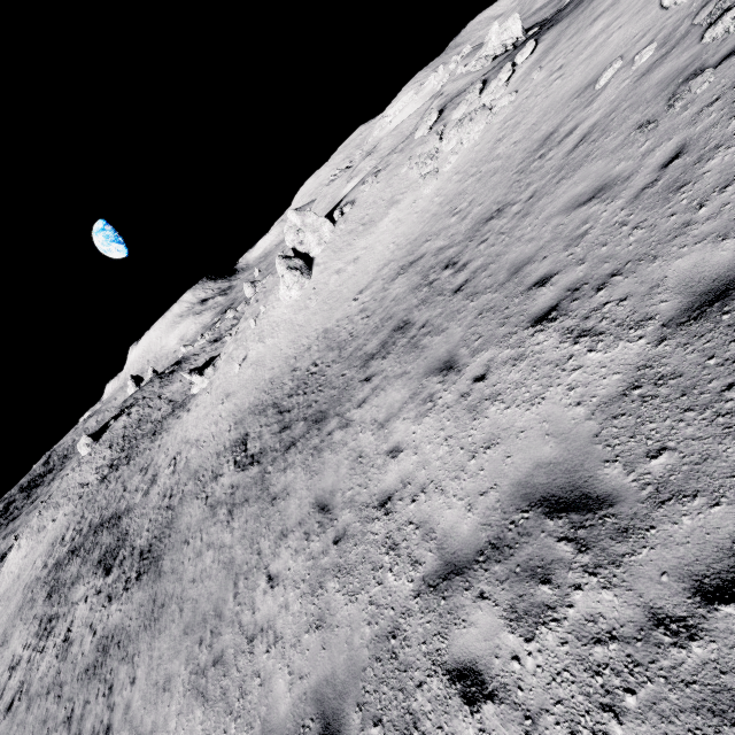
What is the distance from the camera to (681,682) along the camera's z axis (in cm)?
231

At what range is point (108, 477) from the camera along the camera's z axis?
4100 centimetres

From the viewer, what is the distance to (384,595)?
541cm

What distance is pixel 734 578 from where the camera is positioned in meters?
2.36

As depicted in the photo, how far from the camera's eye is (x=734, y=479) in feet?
8.75

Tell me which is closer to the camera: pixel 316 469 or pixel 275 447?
pixel 316 469

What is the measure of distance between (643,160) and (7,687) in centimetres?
3337

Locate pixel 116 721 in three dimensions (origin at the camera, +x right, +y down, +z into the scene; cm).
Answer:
(-675, 954, 989)

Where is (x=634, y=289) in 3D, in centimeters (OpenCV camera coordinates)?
(333, -97, 458)

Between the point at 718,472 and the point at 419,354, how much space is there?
6.66 metres

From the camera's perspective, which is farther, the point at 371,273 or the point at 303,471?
the point at 371,273

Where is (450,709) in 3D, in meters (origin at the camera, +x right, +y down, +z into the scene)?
(0.81, 3.32, 3.58)

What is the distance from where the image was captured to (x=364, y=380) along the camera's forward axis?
11453 mm

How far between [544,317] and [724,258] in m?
2.18

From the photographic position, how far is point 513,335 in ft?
20.3

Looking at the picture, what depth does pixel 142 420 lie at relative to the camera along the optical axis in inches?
1932

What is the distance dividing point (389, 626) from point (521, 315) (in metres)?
5.21

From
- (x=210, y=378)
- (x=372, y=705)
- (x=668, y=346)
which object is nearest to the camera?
(x=668, y=346)

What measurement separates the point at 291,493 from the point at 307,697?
5471mm

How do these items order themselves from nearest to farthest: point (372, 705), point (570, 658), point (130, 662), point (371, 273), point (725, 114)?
point (570, 658) → point (372, 705) → point (725, 114) → point (130, 662) → point (371, 273)

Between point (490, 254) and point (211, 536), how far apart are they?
13140 mm

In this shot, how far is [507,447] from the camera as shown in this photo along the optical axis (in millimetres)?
4957

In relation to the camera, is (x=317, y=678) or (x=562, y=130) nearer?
(x=317, y=678)
